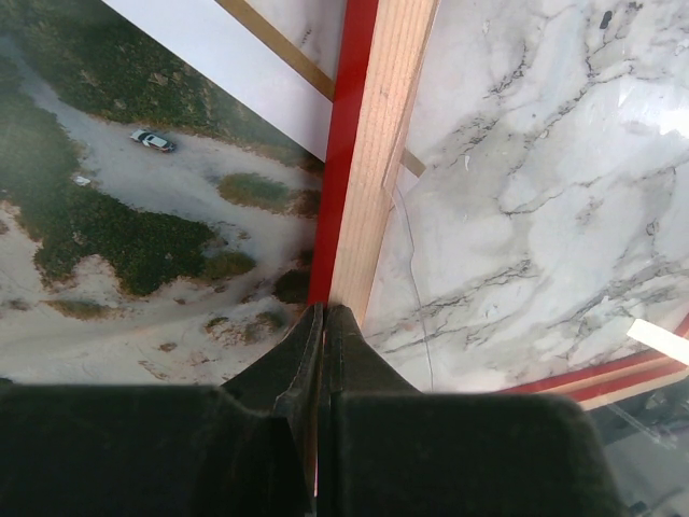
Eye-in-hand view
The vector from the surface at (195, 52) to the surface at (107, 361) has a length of four inches.
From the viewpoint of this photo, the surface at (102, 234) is five inches away.
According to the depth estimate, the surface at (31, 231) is four inches from the camera.
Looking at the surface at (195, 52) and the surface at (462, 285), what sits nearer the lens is the surface at (195, 52).
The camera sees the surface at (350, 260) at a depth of five inches.
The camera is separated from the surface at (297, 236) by six inches.
